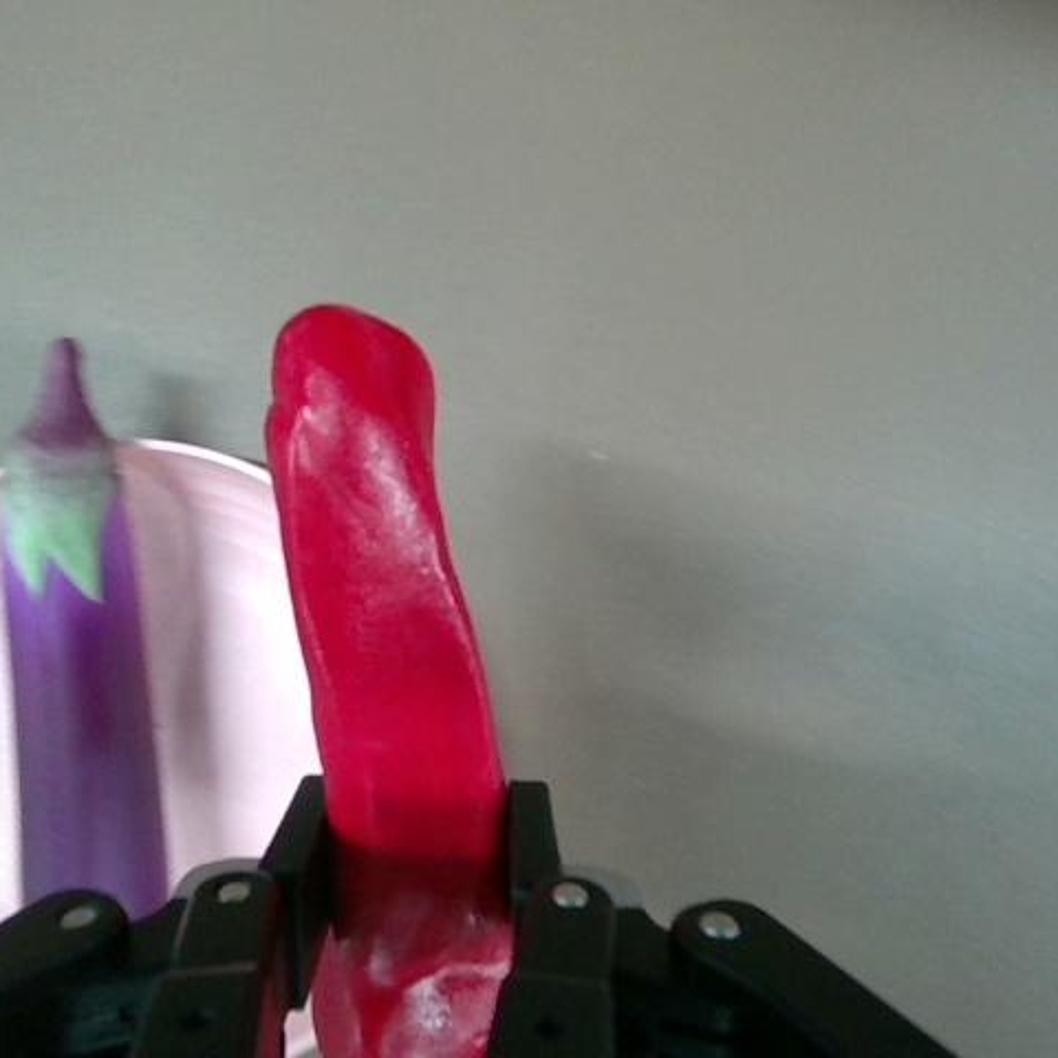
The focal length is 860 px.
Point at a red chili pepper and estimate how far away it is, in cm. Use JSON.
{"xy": [417, 957], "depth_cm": 13.9}
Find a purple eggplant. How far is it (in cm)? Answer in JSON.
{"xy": [89, 783], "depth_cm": 22.7}
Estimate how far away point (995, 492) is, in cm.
26.5
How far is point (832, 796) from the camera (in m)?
0.270
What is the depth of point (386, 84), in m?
0.272
